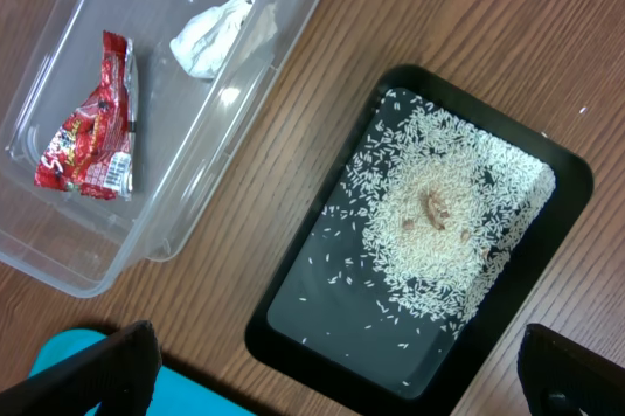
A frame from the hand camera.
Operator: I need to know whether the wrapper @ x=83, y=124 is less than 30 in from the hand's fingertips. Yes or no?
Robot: Yes
